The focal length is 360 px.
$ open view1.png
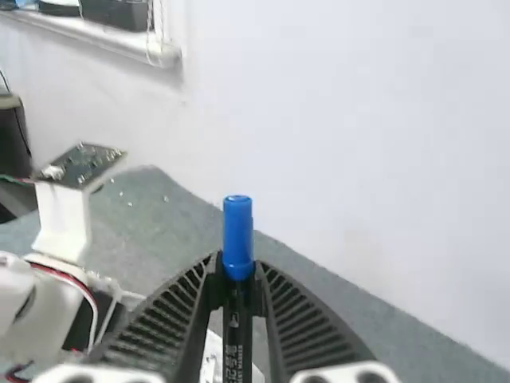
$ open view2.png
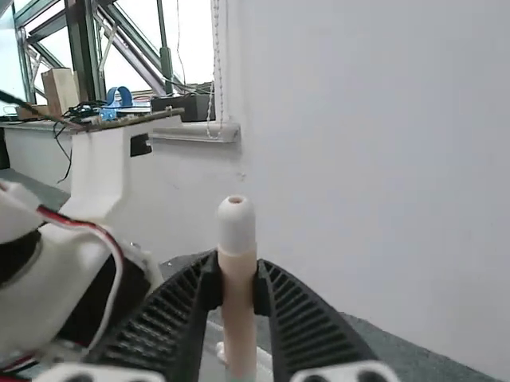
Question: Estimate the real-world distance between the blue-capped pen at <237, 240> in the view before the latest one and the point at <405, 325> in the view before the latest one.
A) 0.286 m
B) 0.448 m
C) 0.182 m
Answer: B

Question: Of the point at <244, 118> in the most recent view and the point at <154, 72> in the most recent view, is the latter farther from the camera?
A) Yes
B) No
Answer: A

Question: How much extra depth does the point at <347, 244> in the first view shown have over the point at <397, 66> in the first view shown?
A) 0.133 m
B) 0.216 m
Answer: A

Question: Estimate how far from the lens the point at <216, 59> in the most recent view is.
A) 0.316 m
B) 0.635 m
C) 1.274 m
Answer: B

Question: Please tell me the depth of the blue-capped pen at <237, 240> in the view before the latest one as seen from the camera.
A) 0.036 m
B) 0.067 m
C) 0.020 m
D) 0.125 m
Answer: D

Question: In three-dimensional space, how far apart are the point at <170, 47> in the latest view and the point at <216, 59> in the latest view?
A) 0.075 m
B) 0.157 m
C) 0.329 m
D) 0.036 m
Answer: C

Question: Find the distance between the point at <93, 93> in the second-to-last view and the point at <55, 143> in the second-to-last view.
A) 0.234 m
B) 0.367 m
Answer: B

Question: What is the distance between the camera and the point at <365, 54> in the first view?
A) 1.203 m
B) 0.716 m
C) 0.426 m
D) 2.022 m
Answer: C

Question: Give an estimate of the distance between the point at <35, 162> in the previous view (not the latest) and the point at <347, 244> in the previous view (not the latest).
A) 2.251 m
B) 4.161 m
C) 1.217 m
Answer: C

